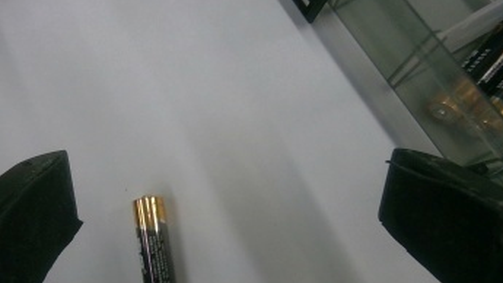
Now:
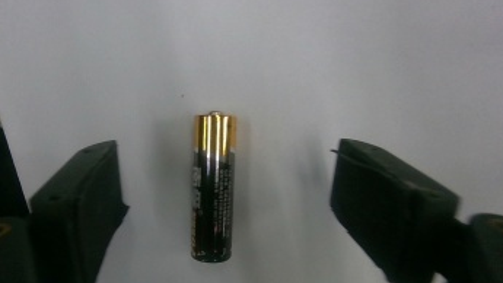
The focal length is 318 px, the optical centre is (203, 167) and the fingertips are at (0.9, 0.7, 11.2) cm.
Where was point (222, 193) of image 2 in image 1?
[157, 253]
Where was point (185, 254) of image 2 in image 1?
out of view
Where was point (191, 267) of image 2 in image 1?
out of view
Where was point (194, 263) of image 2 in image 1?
out of view
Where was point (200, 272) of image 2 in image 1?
out of view
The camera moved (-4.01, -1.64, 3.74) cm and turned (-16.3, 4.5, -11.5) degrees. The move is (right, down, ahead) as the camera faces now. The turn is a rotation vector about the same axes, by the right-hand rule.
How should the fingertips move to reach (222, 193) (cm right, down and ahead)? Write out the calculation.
Match in image 1: (157, 253)
Lens distortion: small
Without the rotation = (157, 253) rotated by (16.3, -4.5, 11.5) degrees = (126, 149)
Parallax in x = 126 - 222 = -96 px
Pixels from centre = 126 - 203 = -77 px
Depth = (focal length * move right - pixels from centre * move ahead) / parallax = (318 * (-4.01) - (-77) * 3.74) / (-96) = (-1275.18 - (-287.98)) / (-96) = -987.2 / (-96) = 10.3 cm
Right of the camera = (x - centre x) * depth / focal length = (222 - 203) * 10.3 / 318 = 0.6 cm
Down from the camera = (y - centre y) * depth / focal length = (193 - 167) * 10.3 / 318 = 0.8 cm
Offset = (right, down, depth) - fingertips = (0.6, 0.8, 10.3) - (0.9, 0.7, 11.2) = (-0.3, 0.1, -0.9) cm
Between the fingers? yes
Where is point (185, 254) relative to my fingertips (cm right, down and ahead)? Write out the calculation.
Match in image 1: out of view, so can't triangulate
Estimated depth ≈ 11.9 cm
Right of the camera = (x - centre x) * depth / focal length = (185 - 203) * 11.9 / 318 = -0.7 cm
Down from the camera = (y - centre y) * depth / focal length = (254 - 167) * 11.9 / 318 = 3.3 cm
Offset = (right, down, depth) - fingertips = (-0.7, 3.3, 11.9) - (0.9, 0.7, 11.2) = (-1.6, 2.6, 0.7) cm
Between the fingers? no
